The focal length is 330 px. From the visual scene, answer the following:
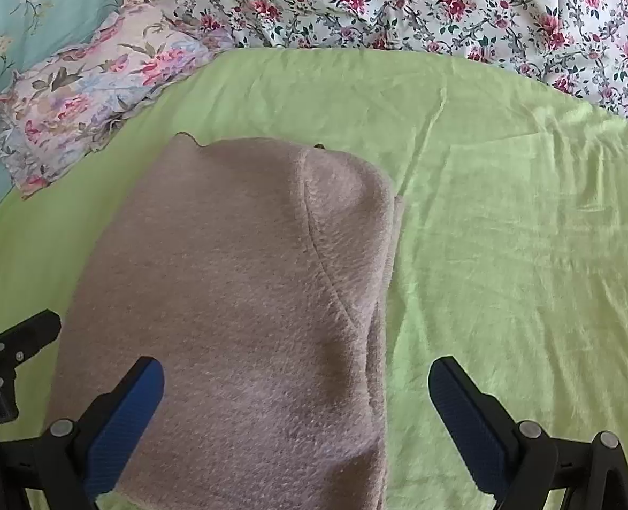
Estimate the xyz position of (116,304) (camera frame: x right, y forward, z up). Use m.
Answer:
(-0.116, 0.166, -0.029)

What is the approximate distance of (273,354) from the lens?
0.15 meters

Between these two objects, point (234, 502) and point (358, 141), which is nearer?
point (234, 502)

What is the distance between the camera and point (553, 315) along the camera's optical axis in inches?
7.37

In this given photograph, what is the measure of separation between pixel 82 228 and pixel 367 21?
45.8 cm

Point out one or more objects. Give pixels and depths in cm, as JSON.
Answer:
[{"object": "grey-brown fleece garment", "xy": [245, 331], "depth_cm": 16.1}]

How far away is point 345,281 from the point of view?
17.5cm

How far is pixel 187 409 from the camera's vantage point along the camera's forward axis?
138mm

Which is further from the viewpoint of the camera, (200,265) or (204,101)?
(204,101)

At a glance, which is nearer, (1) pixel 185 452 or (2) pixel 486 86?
(1) pixel 185 452

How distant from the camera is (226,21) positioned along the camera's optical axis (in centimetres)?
45.4

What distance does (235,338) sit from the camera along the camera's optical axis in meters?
0.16

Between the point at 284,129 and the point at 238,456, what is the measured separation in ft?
1.01

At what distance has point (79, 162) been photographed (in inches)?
15.51

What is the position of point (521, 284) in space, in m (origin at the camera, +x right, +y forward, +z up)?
(0.153, 0.205, -0.021)

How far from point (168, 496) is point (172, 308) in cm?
10.4

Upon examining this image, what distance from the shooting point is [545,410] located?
15.1 centimetres

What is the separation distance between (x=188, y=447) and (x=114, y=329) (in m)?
0.08
